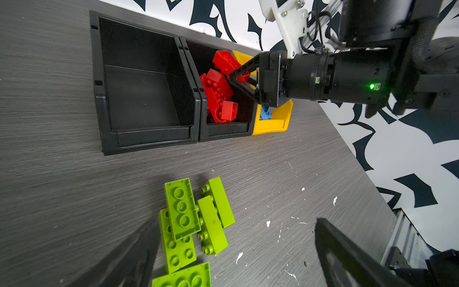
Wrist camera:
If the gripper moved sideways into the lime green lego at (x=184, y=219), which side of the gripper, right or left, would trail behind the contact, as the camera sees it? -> right
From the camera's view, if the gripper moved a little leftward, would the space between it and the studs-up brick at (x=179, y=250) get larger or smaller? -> smaller
